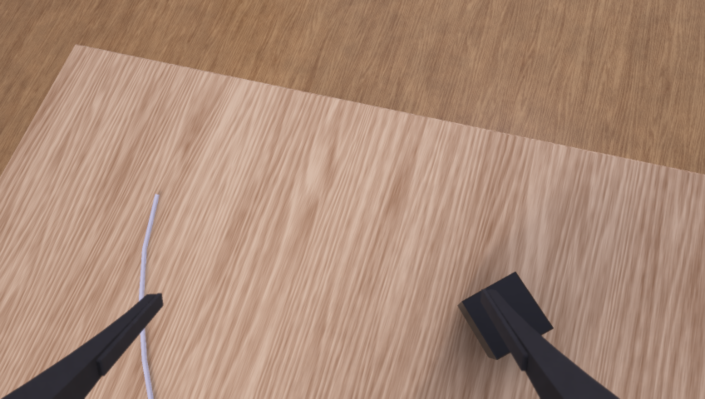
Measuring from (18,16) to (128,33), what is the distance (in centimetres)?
43.9

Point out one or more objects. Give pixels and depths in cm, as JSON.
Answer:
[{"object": "block", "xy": [516, 300], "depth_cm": 21.4}]

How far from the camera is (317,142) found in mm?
295

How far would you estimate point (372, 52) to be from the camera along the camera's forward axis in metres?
1.133

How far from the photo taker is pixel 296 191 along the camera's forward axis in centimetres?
28.6

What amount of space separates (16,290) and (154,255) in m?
0.104

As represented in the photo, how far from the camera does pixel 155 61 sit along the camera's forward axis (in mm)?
341

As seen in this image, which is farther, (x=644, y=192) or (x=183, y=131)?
(x=183, y=131)

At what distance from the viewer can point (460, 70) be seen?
1074mm

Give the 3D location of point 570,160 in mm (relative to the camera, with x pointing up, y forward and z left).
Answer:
(24, 263, -135)

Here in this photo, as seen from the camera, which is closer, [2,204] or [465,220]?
[465,220]

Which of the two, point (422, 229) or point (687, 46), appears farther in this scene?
point (687, 46)

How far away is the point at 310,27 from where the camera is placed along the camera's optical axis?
3.913 ft

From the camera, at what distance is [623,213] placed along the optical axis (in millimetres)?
249

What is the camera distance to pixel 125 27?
1306 millimetres

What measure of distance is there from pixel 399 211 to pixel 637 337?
0.146 metres

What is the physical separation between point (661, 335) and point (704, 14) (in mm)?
1159

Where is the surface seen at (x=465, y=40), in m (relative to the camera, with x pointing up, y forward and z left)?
(0.412, 1.099, -0.291)
